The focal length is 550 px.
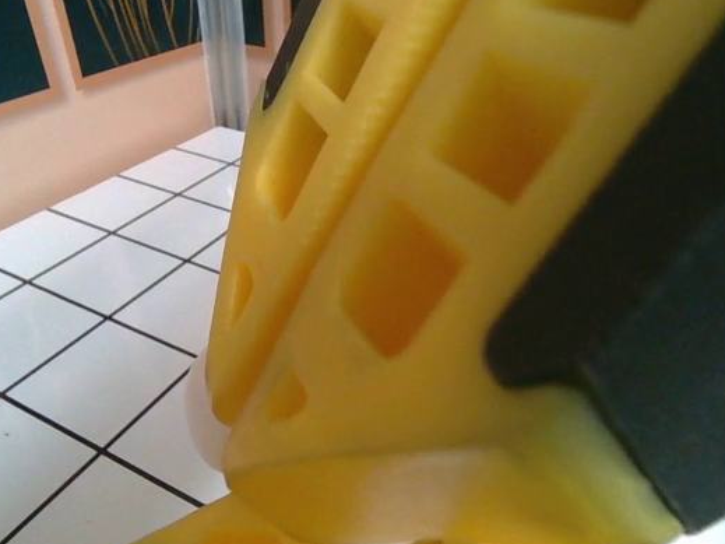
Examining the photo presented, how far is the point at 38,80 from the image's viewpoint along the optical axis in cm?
58.0

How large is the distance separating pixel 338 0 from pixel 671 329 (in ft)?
0.154

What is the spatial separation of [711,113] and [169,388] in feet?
1.383

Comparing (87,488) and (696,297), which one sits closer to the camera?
(696,297)

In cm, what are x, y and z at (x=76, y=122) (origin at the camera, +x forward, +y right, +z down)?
(63.3, -32.5, -16.9)

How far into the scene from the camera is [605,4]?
34 mm

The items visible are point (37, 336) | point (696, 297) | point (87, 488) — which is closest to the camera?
point (696, 297)

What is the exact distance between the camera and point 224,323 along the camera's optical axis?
0.209 ft

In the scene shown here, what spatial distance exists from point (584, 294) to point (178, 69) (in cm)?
81.8

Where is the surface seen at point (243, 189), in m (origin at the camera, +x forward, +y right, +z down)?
(0.066, -0.014, -0.010)

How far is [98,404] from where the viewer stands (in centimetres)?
38.7

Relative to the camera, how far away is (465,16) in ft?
0.137

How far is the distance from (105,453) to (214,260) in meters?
0.227

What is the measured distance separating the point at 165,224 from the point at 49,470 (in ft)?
1.004

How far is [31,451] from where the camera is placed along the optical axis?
1.158 feet

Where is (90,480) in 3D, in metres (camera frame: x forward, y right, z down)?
(0.338, -0.171, 0.130)

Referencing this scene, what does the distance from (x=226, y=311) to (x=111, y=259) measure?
1.711ft

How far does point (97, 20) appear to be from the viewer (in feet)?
2.053

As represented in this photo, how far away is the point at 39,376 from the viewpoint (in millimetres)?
406

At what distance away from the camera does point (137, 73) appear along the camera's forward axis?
2.278 feet

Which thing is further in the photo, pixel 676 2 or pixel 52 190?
pixel 52 190

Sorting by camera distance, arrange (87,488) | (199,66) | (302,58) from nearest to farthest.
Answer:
(302,58) → (87,488) → (199,66)

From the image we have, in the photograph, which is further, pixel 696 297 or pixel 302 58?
pixel 302 58
